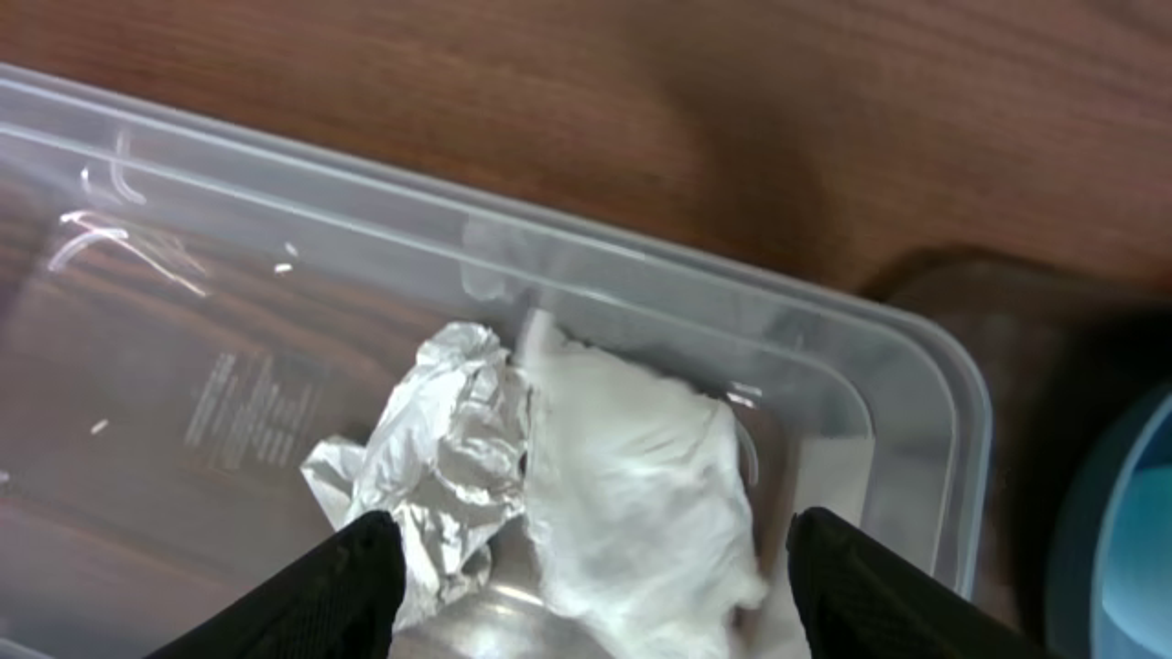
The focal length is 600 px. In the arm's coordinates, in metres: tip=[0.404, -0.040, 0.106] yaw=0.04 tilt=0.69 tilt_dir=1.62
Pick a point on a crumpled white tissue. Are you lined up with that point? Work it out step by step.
Crumpled white tissue: at (623, 478)
Where the gripper would land if lowered vertically: (588, 510)
Offset right in the picture ≈ 0.010 m
Offset up in the picture ≈ 0.010 m
Picture right, in the arm's axes = (cos(yaw), sin(yaw)) = (cos(0.04), sin(0.04)) = (0.999, 0.040)
Picture up, in the arm's axes = (-sin(yaw), cos(yaw)) = (-0.040, 0.999)
Move = offset right × picture right + offset up × picture up = 0.010 × (0.999, 0.040) + 0.010 × (-0.040, 0.999) = (0.010, 0.010) m
Target = tip + move = (0.404, -0.040) + (0.010, 0.010) = (0.414, -0.030) m
Distance to move = √(0.010² + 0.010²) = 0.014 m
Lined up (within 0.02 m)? 0.014 < 0.02, so yes
